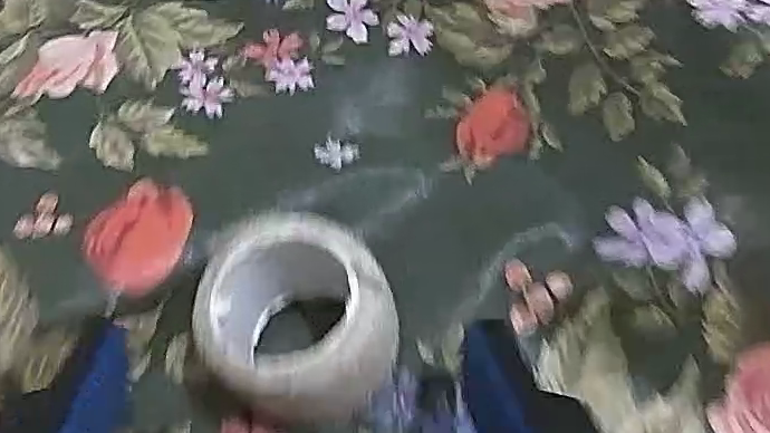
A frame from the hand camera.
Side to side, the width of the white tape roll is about 3.8 centimeters.
